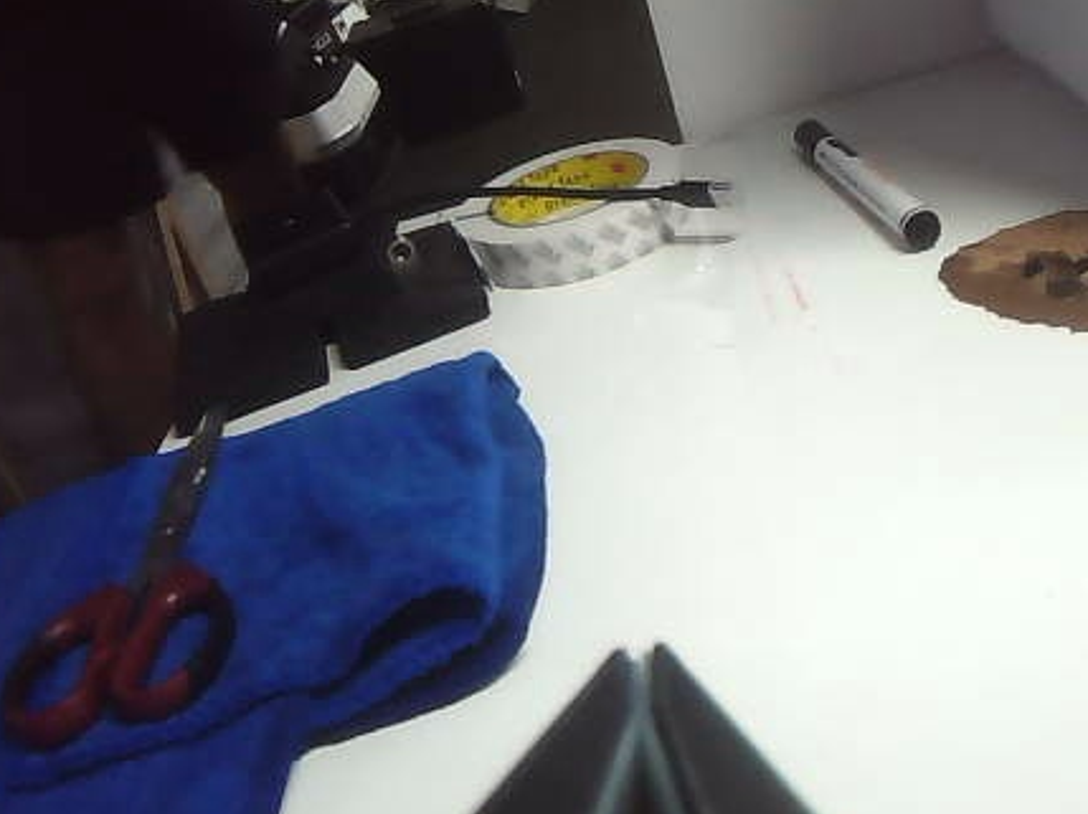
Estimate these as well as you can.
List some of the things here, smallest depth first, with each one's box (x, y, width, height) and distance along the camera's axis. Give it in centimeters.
1. red-handled scissors: [0, 408, 236, 343]; 36.5 cm
2. roll of tape: [459, 139, 221, 150]; 54.5 cm

